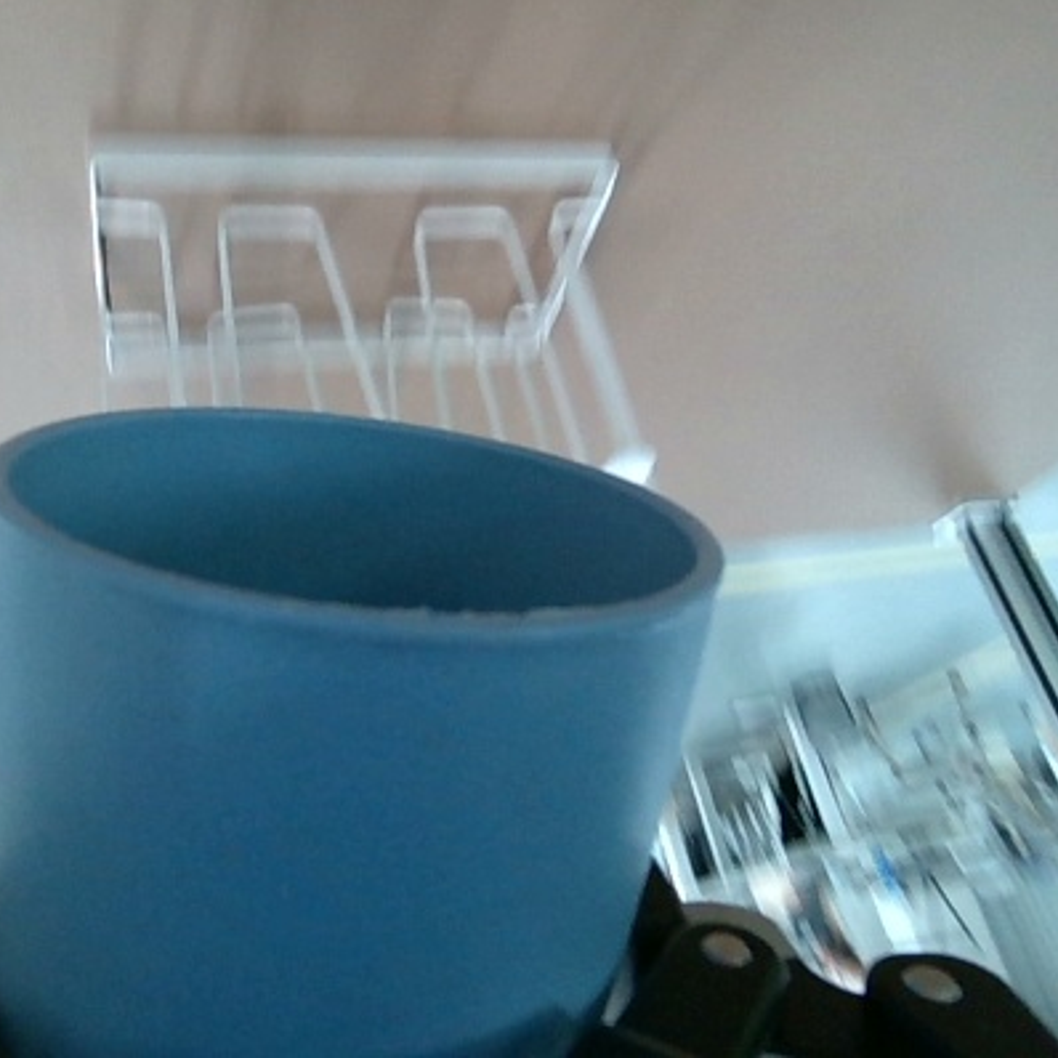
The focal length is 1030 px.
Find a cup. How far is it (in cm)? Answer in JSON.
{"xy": [330, 740], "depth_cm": 8.1}
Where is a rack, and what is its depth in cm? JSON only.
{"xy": [360, 301], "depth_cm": 51.8}
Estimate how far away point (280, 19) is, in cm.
37.4
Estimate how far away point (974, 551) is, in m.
0.92
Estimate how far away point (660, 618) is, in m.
0.09
